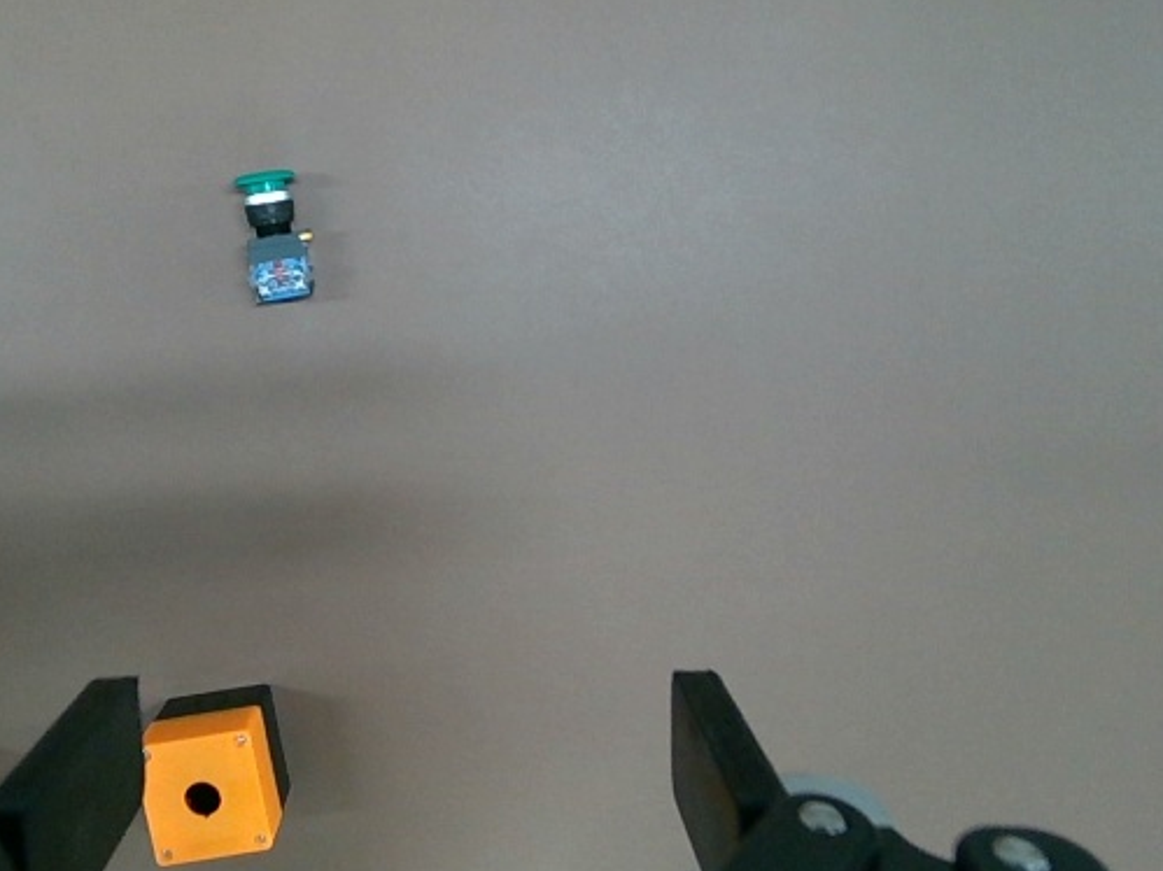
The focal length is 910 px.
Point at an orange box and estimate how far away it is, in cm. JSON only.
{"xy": [215, 760], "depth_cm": 54.1}
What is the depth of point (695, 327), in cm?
57.5
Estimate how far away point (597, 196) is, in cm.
56.6
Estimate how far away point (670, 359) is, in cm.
57.7
